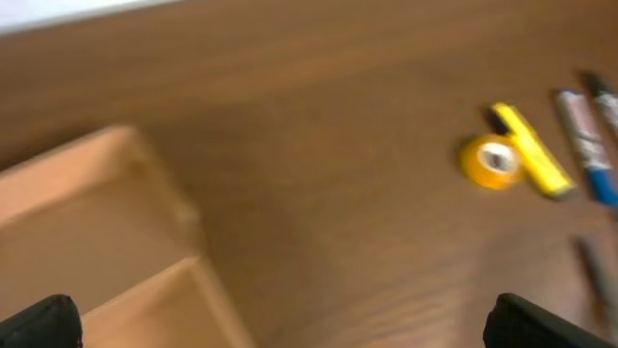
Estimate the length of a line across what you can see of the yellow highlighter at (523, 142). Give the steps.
True size ≈ 12.1 cm
Edge pixels: (494, 104), (564, 195)
Apparent size = √((564 - 494)² + (195 - 104)²) = 115 px
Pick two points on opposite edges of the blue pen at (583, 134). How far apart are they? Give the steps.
True size ≈ 14.2 cm
Edge pixels: (567, 89), (610, 205)
Apparent size = √((610 - 567)² + (205 - 89)²) = 124 px
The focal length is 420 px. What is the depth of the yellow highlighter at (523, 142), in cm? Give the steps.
Depth = focal length · true size / apparent size = 420 · 12.1 / 115 = 44.2 cm
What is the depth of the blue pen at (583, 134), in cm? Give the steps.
Depth = focal length · true size / apparent size = 420 · 14.2 / 124 = 48.1 cm
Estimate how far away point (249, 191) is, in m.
0.408
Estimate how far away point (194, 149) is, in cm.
41.5
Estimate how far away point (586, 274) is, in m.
0.423
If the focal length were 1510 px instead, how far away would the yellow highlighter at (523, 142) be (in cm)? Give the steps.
Depth = focal length · true size / apparent size = 1510 · 12.1 / 115 = 158.9 cm
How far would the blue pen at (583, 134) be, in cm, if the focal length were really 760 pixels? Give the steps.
Depth = focal length · true size / apparent size = 760 · 14.2 / 124 = 87.0 cm
